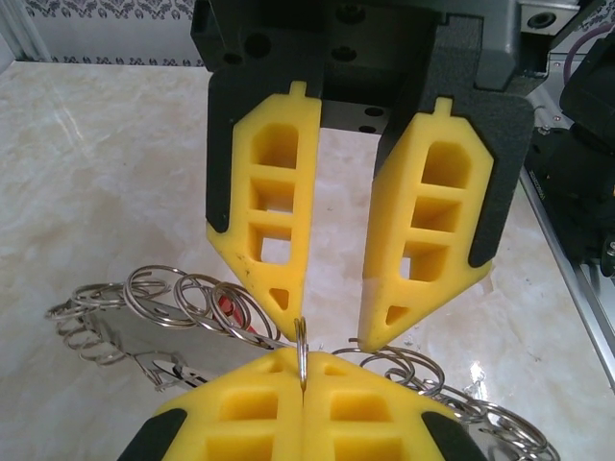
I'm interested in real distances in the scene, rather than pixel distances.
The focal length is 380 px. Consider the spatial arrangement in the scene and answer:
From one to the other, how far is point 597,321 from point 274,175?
1.115ft

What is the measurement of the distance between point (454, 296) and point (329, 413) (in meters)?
0.048

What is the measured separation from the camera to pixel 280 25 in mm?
90

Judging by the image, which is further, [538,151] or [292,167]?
[538,151]

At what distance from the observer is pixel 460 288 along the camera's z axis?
0.093 meters

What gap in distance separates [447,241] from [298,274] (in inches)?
1.46

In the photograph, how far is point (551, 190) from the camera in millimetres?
391

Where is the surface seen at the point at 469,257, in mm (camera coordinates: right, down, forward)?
(41, 6, 91)

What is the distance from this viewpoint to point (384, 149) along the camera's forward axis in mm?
129

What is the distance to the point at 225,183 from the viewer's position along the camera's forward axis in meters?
0.091

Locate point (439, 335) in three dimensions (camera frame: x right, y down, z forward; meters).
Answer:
(0.110, 0.081, 0.299)

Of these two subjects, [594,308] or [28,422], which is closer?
[28,422]

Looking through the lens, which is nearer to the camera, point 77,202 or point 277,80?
point 277,80

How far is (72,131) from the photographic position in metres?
0.472

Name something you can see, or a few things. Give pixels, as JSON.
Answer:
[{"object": "keyring", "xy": [163, 312]}]

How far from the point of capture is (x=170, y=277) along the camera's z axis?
13.16 inches

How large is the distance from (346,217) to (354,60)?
281 mm

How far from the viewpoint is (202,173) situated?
1.382ft
